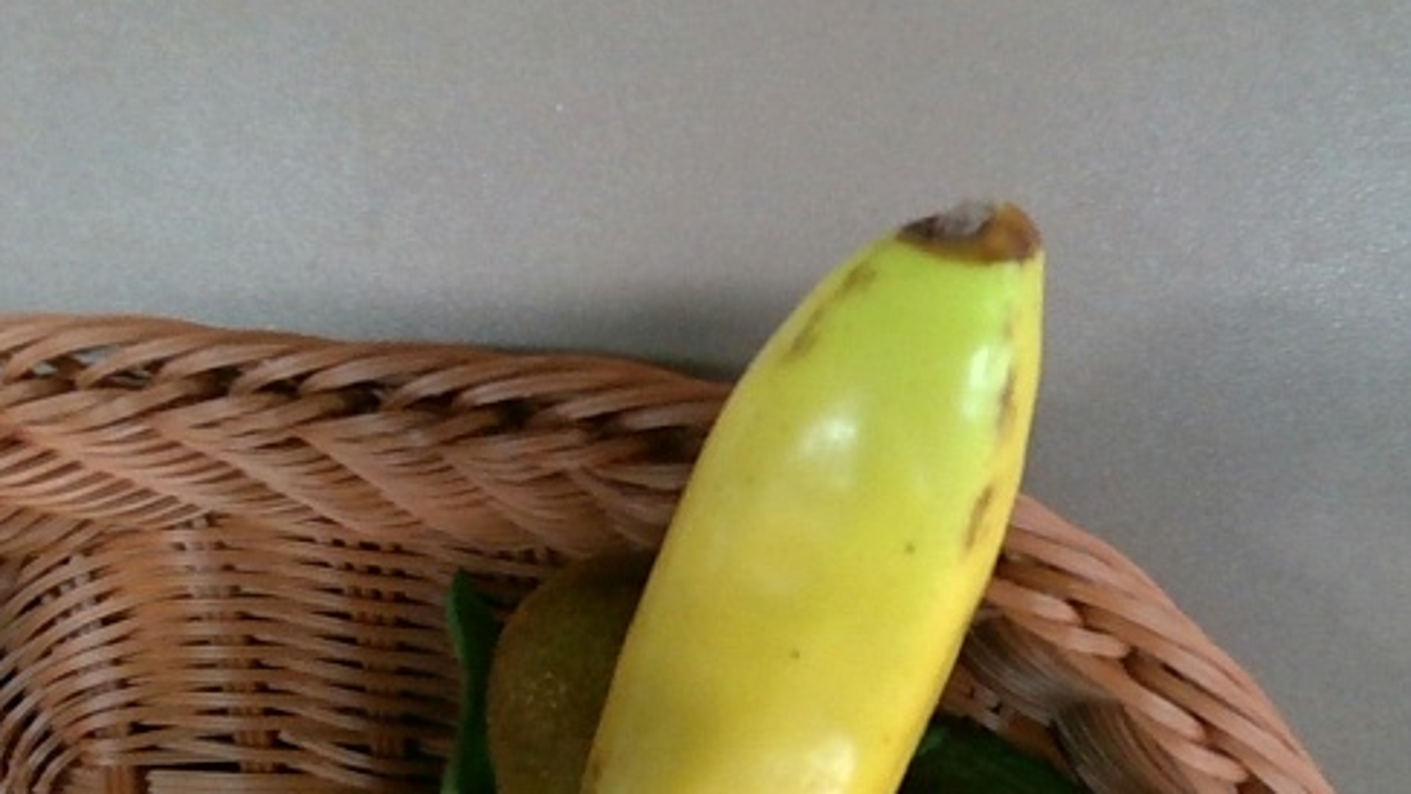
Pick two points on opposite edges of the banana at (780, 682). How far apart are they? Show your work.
Actual size ≈ 3.9 cm
Endpoints: (623, 647), (928, 716)
Apparent size = √((928 − 623)² + (716 − 647)²) = 313 px
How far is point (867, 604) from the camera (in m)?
0.128
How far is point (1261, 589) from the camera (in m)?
0.213
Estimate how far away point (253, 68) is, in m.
0.229
